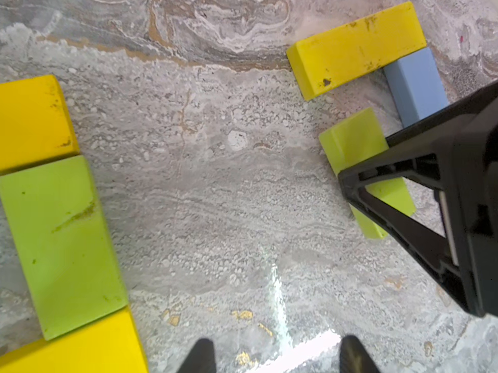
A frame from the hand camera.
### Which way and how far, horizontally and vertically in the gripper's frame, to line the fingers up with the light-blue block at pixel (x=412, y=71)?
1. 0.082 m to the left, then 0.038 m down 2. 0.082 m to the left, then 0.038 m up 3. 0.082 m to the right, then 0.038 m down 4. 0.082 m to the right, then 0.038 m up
4

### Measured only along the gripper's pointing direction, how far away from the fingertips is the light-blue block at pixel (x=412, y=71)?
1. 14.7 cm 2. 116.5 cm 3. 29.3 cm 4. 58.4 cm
1

